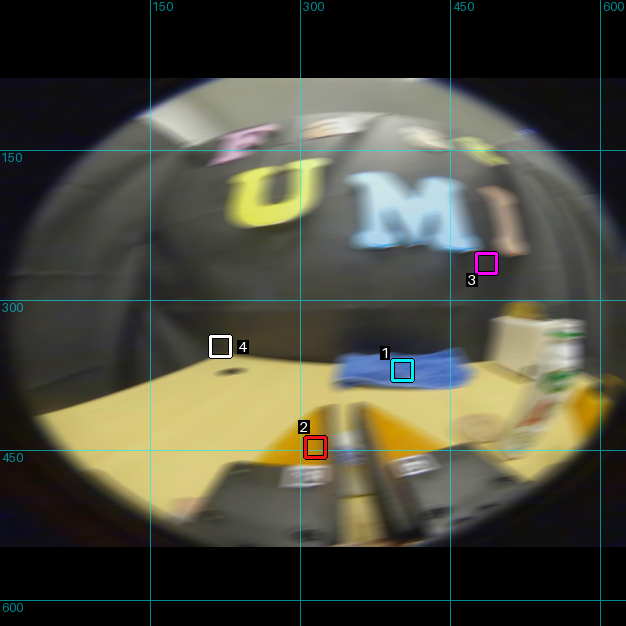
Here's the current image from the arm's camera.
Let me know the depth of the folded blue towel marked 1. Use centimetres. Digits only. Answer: 48.4
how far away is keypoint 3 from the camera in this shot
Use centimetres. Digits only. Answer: 47.3
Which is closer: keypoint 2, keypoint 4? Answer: keypoint 2
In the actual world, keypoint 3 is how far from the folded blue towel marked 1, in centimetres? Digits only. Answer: 47.1
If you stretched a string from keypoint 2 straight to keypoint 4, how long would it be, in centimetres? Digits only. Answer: 74.3
